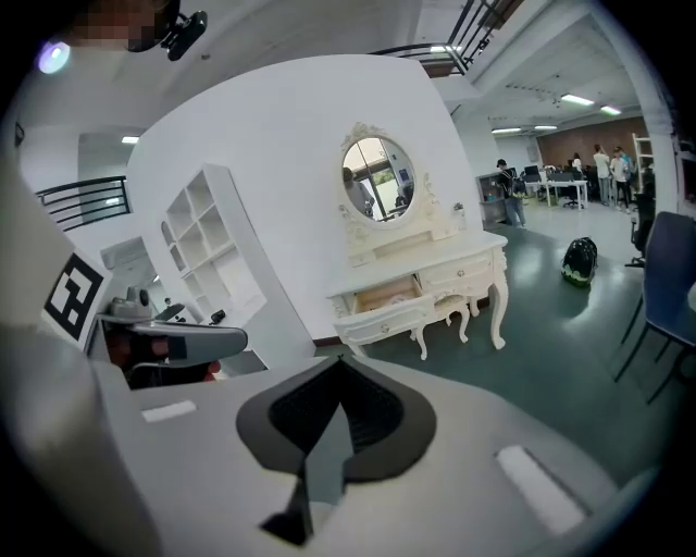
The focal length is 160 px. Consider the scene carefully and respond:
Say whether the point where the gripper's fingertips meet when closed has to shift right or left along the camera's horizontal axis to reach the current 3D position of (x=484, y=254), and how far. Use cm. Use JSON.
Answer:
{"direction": "right", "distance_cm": 65.4}

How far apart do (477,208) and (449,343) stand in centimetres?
98.1

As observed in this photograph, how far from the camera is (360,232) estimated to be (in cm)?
108.2

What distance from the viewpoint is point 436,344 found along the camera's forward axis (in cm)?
109.3

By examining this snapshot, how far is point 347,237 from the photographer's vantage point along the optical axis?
1.112 metres

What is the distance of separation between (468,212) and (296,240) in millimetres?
1249

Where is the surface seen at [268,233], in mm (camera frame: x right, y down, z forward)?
(-629, -342, 1223)

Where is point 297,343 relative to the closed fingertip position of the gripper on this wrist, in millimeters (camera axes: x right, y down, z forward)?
(-425, 541, 1249)

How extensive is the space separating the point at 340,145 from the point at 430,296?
3.375 feet

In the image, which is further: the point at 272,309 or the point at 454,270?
the point at 272,309

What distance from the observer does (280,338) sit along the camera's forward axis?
117.8 centimetres

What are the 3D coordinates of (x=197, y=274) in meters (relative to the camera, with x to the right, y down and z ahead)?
(-1.396, -0.012, 1.227)

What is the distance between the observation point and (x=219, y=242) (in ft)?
3.708

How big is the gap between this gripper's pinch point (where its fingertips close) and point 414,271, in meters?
0.705

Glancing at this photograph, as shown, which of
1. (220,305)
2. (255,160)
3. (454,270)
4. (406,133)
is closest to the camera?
(454,270)

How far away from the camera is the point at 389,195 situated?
3.258 ft

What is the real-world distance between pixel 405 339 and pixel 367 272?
0.744m

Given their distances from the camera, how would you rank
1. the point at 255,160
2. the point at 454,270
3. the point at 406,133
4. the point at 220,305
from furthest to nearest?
the point at 220,305, the point at 255,160, the point at 406,133, the point at 454,270

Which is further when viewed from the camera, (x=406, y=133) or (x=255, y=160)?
(x=255, y=160)

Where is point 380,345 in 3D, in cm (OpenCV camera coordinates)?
(28.3, 58.6, 130.7)

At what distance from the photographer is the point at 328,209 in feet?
3.541

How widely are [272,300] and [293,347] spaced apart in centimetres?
43.2

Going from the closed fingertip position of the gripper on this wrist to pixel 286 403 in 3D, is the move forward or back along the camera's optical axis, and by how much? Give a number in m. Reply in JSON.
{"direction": "back", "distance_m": 0.050}

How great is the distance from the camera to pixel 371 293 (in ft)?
2.873

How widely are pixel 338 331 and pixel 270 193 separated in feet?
3.612

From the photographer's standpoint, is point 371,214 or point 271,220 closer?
point 371,214

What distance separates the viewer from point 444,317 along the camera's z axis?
0.923 m
